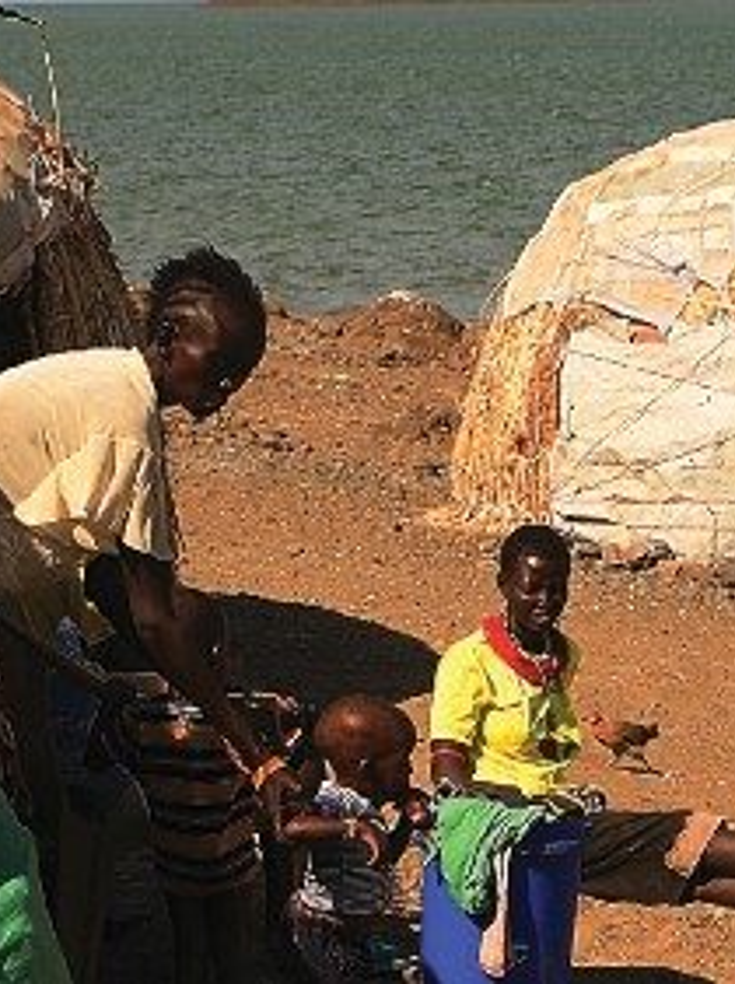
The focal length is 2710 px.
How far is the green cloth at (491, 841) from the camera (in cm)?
505.1
